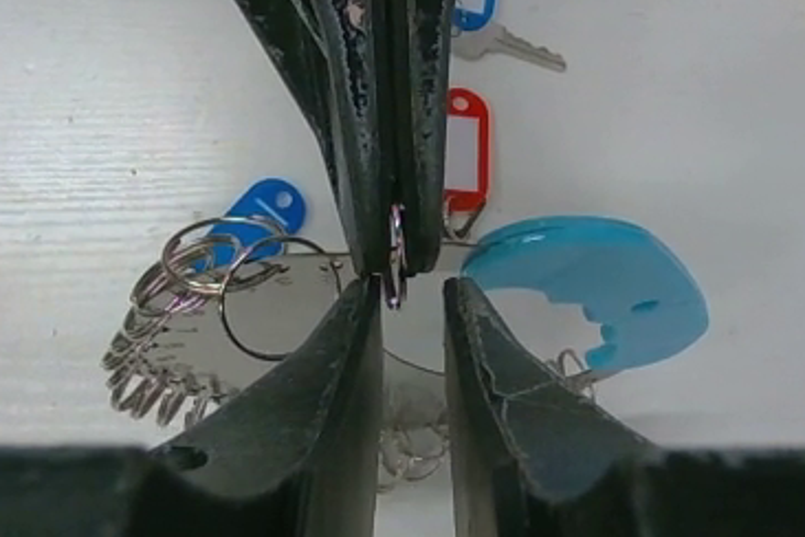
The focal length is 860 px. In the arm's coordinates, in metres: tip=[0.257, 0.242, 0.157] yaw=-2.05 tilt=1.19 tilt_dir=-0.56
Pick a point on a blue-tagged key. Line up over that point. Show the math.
Blue-tagged key: at (271, 199)
Where the gripper would land: (413, 293)
Error right in the image: about -0.021 m
Error up in the image: about 0.059 m
Image right, in the arm's axes = (cos(yaw), sin(yaw)) = (cos(-2.05), sin(-2.05)) = (-0.461, -0.887)
Image up, in the arm's axes = (-sin(yaw), cos(yaw)) = (0.887, -0.461)
Move = error right * image right + error up * image up = -0.021 * (-0.461, -0.887) + 0.059 * (0.887, -0.461) = (0.062, -0.009) m
Target = tip + move = (0.257, 0.242) + (0.062, -0.009) = (0.319, 0.233) m
Length of the move = sqrt(0.062^2 + (-0.009)^2) = 0.063 m
Already lined up (within 0.02 m)? 0.063 >= 0.02, so no
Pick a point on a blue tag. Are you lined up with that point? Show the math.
Blue tag: at (476, 1)
Where the gripper would land: (413, 293)
Error right in the image: about 0.053 m
Error up in the image: about 0.143 m
Image right, in the arm's axes = (cos(yaw), sin(yaw)) = (cos(-2.05), sin(-2.05)) = (-0.461, -0.887)
Image up, in the arm's axes = (-sin(yaw), cos(yaw)) = (0.887, -0.461)
Move = error right * image right + error up * image up = 0.053 * (-0.461, -0.887) + 0.143 * (0.887, -0.461) = (0.102, -0.113) m
Target = tip + move = (0.257, 0.242) + (0.102, -0.113) = (0.359, 0.129) m
Length of the move = sqrt(0.102^2 + (-0.113)^2) = 0.152 m
Lined up (within 0.02 m)? 0.152 >= 0.02, so no
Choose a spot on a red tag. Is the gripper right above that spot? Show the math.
Red tag: at (471, 133)
Where the gripper would land: (413, 293)
Error right in the image: about 0.050 m
Error up in the image: about 0.088 m
Image right, in the arm's axes = (cos(yaw), sin(yaw)) = (cos(-2.05), sin(-2.05)) = (-0.461, -0.887)
Image up, in the arm's axes = (-sin(yaw), cos(yaw)) = (0.887, -0.461)
Move = error right * image right + error up * image up = 0.050 * (-0.461, -0.887) + 0.088 * (0.887, -0.461) = (0.055, -0.085) m
Target = tip + move = (0.257, 0.242) + (0.055, -0.085) = (0.312, 0.157) m
Length of the move = sqrt(0.055^2 + (-0.085)^2) = 0.101 m
Lined up (within 0.02 m)? 0.101 >= 0.02, so no
